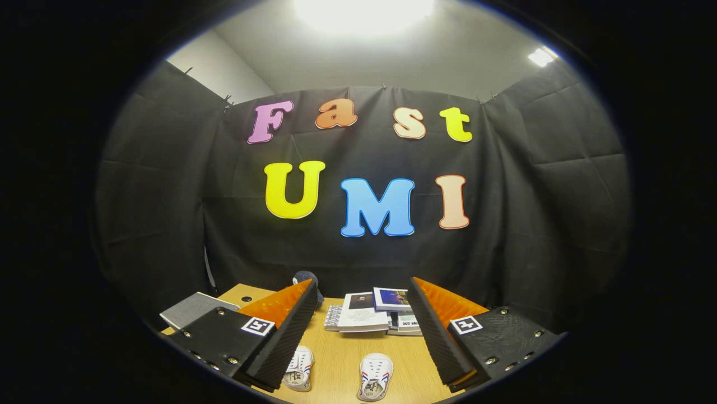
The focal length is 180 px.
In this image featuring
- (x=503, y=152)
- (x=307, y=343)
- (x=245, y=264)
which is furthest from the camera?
(x=245, y=264)

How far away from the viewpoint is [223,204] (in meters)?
0.885

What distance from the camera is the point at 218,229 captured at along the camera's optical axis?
881mm

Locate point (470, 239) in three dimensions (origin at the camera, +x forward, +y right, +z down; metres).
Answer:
(0.801, 0.534, 0.175)

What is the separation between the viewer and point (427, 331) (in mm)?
87

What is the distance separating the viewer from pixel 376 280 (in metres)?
0.828

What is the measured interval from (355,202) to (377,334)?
0.649 m

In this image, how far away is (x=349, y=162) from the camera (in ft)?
2.816

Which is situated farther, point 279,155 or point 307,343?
point 279,155

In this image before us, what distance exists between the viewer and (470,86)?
135.0 centimetres

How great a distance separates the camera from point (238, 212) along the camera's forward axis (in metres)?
0.877

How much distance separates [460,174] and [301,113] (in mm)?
969

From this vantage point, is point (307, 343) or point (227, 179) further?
point (227, 179)

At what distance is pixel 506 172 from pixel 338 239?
3.062 feet

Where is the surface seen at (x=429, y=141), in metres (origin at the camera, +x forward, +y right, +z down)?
(0.846, 0.339, -0.399)

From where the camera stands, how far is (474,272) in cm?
76.8

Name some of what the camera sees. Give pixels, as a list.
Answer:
- wooden table [341,359]

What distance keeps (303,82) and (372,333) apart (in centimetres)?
287.9
